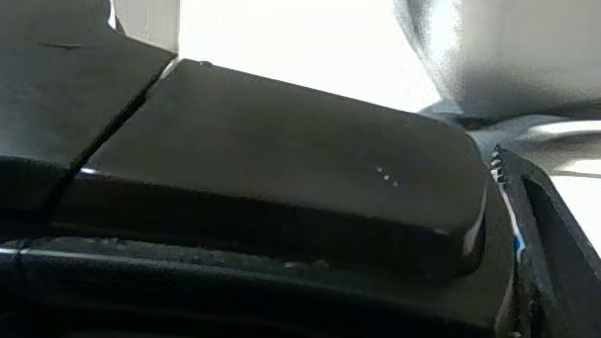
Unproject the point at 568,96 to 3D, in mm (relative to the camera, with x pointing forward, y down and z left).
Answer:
(547, -64, -239)

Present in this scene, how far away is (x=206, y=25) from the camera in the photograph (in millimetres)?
815

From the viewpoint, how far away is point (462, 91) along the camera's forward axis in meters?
0.524

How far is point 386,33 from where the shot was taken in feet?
2.442

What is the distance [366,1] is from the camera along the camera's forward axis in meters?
0.817

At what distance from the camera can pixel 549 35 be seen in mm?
504

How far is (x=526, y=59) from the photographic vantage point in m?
0.515

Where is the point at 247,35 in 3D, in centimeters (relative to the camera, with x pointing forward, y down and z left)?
(78.1, -15.8, 6.0)

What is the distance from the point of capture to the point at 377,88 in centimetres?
65.6

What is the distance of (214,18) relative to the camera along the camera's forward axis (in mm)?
827

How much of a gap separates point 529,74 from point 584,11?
0.066 meters

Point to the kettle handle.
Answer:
[292, 159]
